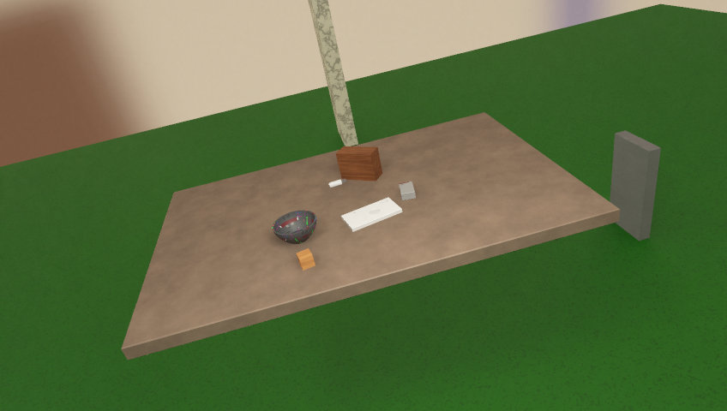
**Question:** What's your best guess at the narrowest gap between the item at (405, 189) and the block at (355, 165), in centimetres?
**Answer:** 8.3

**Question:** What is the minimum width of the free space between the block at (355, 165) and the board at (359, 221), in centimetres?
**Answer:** 10.5

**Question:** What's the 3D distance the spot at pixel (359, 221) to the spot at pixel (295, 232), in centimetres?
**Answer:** 13.8

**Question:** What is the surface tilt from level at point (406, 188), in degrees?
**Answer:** 2

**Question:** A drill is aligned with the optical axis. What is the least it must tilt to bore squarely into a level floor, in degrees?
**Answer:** 60

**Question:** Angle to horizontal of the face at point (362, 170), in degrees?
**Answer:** 90

